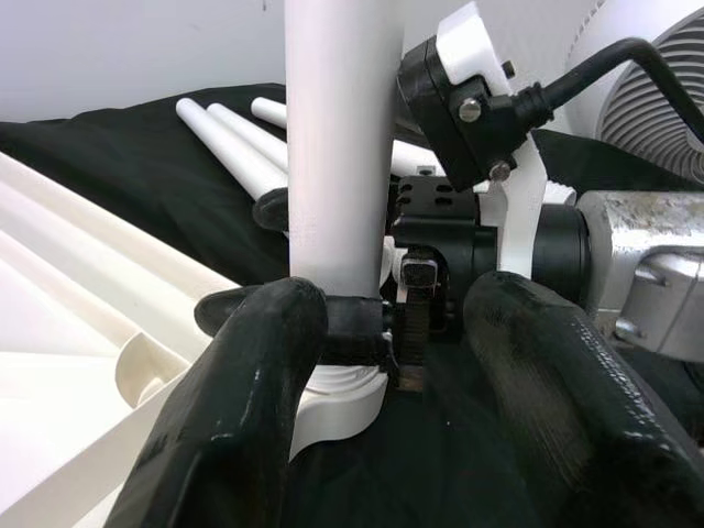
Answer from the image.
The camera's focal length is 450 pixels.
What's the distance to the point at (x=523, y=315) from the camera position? 7.6 centimetres
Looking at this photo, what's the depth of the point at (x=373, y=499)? 17.8 centimetres
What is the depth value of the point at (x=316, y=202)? 14.0 centimetres
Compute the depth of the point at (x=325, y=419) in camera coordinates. 18.7 centimetres
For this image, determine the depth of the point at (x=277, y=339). 7.1 centimetres
